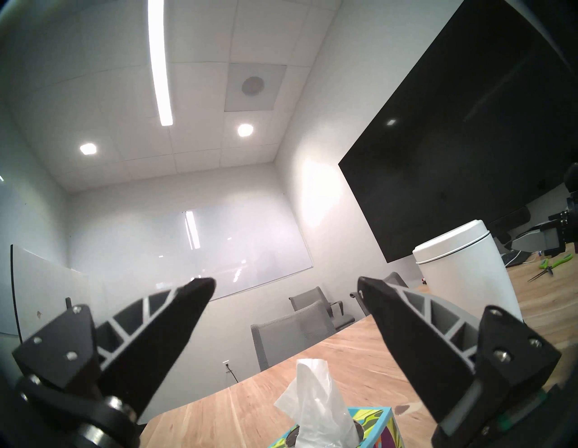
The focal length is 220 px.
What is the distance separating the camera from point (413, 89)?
1.16 meters

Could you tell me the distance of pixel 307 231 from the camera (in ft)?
10.02

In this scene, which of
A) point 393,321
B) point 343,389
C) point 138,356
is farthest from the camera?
point 343,389

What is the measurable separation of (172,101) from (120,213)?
1613 millimetres

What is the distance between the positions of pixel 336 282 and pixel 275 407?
7.327 ft

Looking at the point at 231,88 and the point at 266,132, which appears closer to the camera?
the point at 231,88

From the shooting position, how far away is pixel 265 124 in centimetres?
277.9

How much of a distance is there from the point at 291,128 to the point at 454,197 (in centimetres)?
223.1

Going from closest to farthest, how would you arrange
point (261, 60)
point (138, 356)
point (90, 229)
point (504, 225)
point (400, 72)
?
point (138, 356)
point (504, 225)
point (400, 72)
point (261, 60)
point (90, 229)

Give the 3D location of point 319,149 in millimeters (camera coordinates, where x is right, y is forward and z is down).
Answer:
(357, 2409, -811)

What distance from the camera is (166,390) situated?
2.02 metres

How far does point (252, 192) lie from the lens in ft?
10.86

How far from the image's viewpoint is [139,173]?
2744 millimetres

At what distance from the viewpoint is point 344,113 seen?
1.94m

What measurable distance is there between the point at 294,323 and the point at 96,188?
317.4 cm

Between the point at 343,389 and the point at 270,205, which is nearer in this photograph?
the point at 343,389

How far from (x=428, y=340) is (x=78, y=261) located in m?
3.38

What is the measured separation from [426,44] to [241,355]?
3234mm

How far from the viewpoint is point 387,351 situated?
61.9 centimetres

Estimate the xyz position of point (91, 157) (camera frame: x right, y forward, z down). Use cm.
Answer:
(-224.8, 215.2, -74.6)

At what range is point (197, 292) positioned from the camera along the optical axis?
3.64 inches

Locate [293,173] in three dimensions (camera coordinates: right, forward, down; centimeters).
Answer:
(9.1, 306.8, -69.2)

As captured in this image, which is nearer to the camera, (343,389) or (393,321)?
(393,321)
